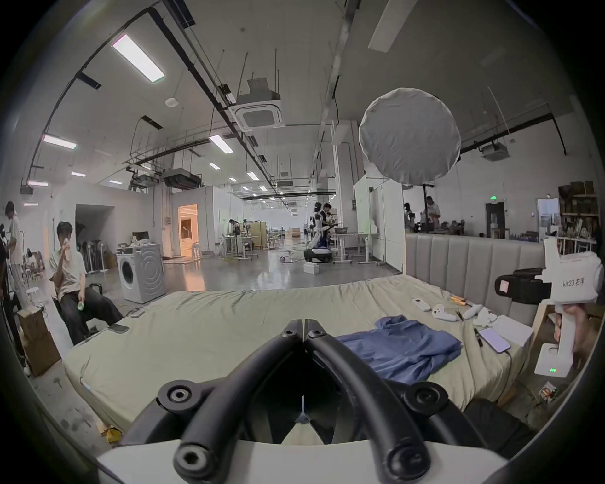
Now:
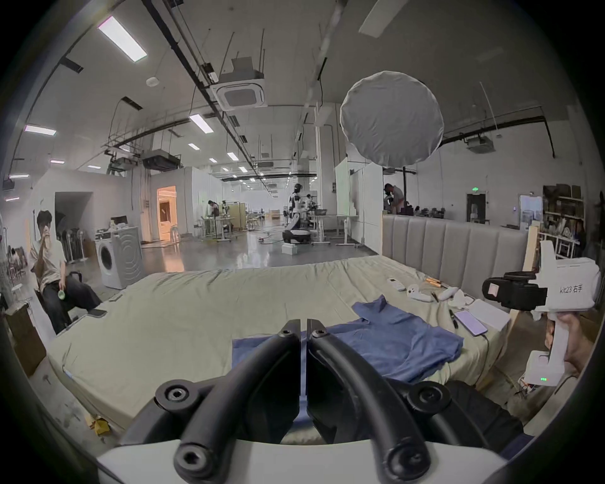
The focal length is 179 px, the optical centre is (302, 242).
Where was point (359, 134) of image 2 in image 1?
[378, 153]
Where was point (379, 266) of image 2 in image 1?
[403, 286]
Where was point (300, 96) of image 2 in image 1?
[316, 115]
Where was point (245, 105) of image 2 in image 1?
[263, 125]
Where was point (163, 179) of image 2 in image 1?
[184, 197]
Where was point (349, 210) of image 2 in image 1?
[370, 228]
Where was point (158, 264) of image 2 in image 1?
[180, 281]
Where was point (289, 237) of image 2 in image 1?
[310, 256]
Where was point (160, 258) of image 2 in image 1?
[181, 274]
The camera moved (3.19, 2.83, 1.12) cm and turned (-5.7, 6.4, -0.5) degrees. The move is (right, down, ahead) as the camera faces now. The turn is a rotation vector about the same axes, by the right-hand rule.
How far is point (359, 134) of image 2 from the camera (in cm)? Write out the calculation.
Match in image 1: (378, 153)
Lens distortion: too large to triangulate
Depth by eye: about 128.2 cm
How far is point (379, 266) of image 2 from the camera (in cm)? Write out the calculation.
Match in image 1: (403, 286)
Lens distortion: too large to triangulate
Depth by eye: about 118.7 cm
